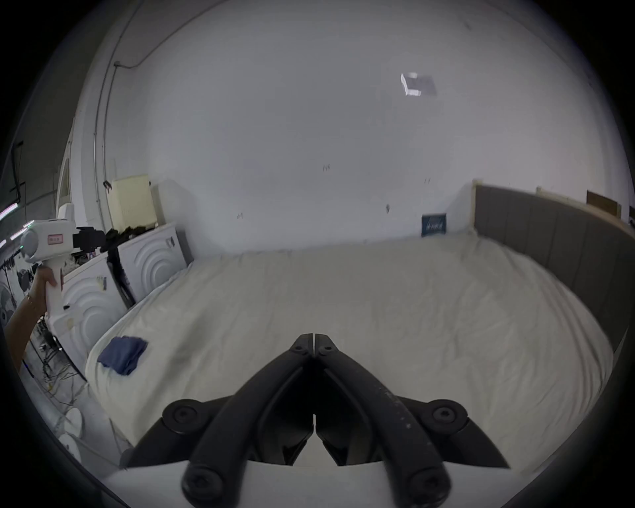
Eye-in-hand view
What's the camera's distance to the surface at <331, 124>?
92.7 centimeters.

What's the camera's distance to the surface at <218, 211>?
124.7 centimeters.

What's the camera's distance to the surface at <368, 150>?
95.7 centimeters.

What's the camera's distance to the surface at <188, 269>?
107.6 centimeters.

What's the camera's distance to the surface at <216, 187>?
117.8 centimeters.

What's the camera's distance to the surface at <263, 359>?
39.7 centimeters.

